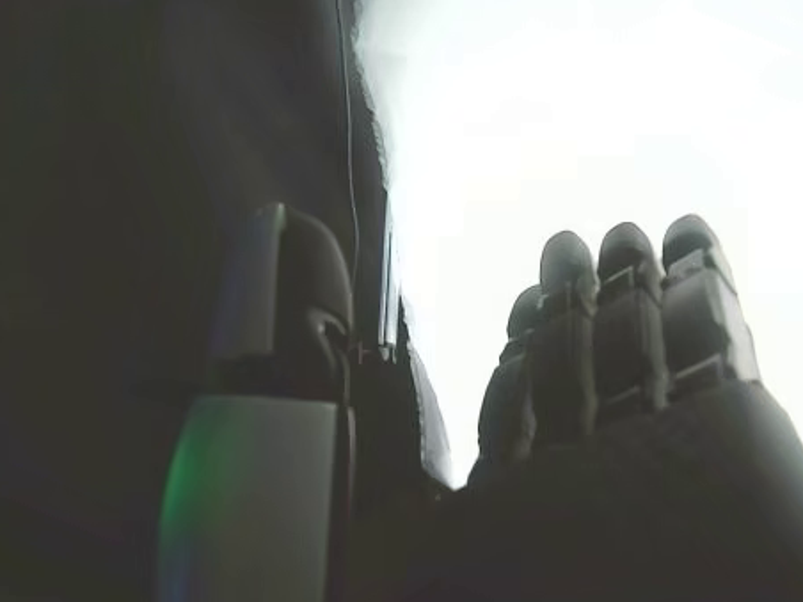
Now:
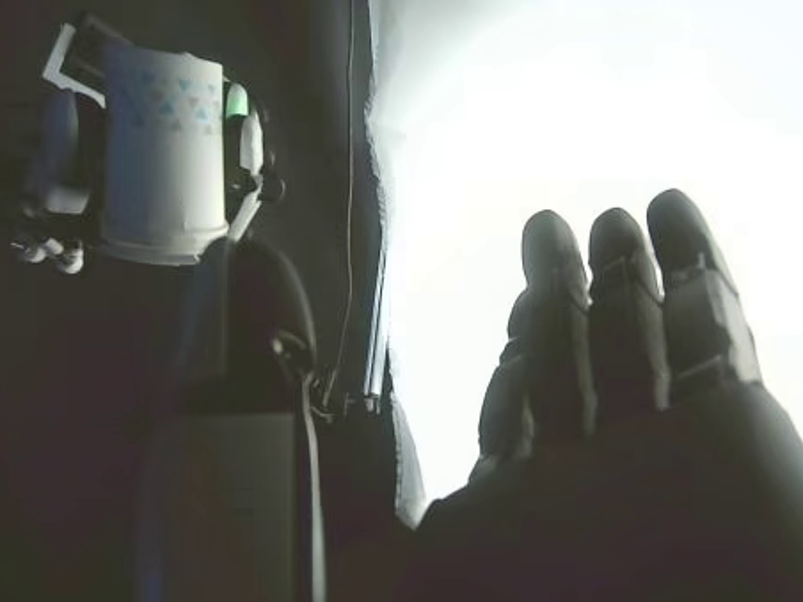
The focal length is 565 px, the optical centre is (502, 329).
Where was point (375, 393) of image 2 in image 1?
[390, 342]
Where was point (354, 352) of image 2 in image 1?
[366, 298]
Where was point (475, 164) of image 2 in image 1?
[473, 84]
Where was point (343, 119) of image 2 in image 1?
[333, 50]
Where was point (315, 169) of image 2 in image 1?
[309, 107]
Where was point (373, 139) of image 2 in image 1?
[363, 67]
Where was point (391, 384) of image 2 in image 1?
[407, 333]
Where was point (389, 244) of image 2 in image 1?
[392, 182]
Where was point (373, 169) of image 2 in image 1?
[367, 102]
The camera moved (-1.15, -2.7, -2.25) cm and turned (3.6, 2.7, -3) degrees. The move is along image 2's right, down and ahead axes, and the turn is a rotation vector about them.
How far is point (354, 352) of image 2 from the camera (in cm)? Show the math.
Match in image 1: (366, 298)
Lens distortion: small
Corrected for the turn = (366, 298) rotated by (-3.6, -2.7, 3) degrees = (339, 326)
Shift in y = 326 − 352 = -26 px
Pixels from centre = 326 − 329 = -3 px
Depth = (focal length × move down − pixels from centre × move ahead) / shift = (565 × (-2.7) − (-3) × (-2.25)) / (-26) = (-1525.5 − 6.75) / (-26) = -1532.25 / (-26) = 58.9 cm
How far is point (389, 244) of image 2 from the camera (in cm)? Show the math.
Match in image 1: (392, 182)
Lens distortion: small
Corrected for the turn = (392, 182) rotated by (-3.6, -2.7, 3) degrees = (373, 212)
Shift in y = 212 − 244 = -32 px
Pixels from centre = 212 − 329 = -117 px
Depth = (focal length × move down − pixels from centre × move ahead) / shift = (565 × (-2.7) − (-117) × (-2.25)) / (-32) = (-1525.5 − 263.25) / (-32) = -1788.75 / (-32) = 55.9 cm
